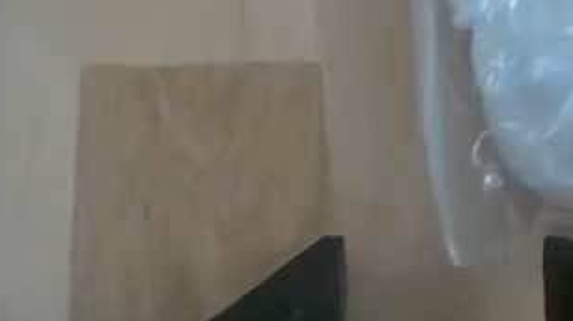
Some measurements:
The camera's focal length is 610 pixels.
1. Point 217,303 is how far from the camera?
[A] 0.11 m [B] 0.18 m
A
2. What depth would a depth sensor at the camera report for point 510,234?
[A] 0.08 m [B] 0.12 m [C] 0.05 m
B
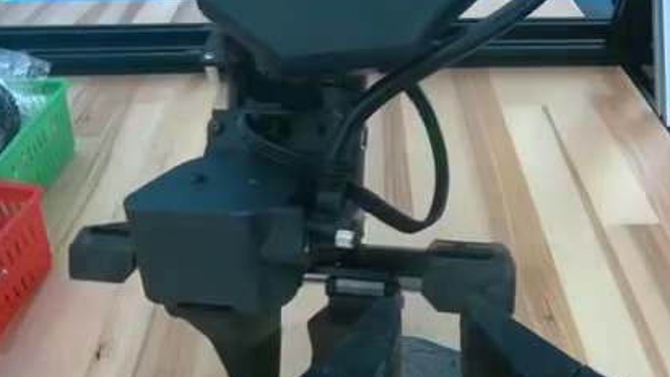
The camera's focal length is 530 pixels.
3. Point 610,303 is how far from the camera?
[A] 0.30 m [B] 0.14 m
A
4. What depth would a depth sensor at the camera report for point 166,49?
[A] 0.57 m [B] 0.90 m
A
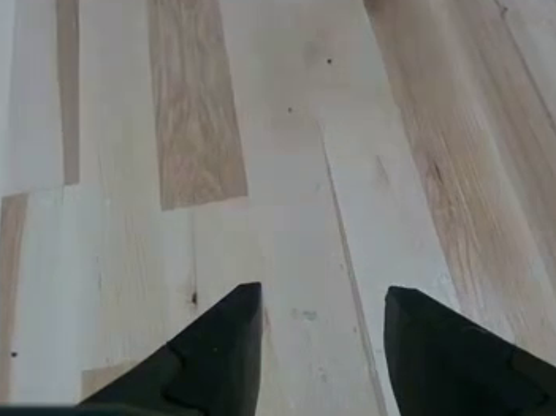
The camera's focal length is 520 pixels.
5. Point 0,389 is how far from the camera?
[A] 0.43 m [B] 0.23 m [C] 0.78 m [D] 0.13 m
B
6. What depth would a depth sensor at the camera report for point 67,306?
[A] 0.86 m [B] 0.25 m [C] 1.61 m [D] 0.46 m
B
